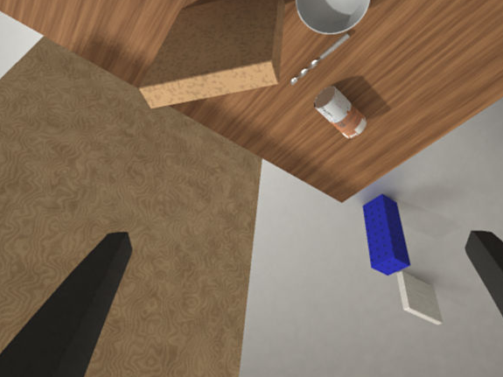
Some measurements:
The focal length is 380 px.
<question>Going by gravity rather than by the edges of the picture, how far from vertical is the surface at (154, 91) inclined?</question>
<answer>90 deg</answer>
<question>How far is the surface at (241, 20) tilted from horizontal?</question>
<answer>90 deg</answer>
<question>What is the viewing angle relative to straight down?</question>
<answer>50 deg</answer>
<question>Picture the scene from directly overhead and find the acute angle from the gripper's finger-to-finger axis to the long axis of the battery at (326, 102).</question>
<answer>46 deg</answer>
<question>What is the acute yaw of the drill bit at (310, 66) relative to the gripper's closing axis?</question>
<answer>48 deg</answer>
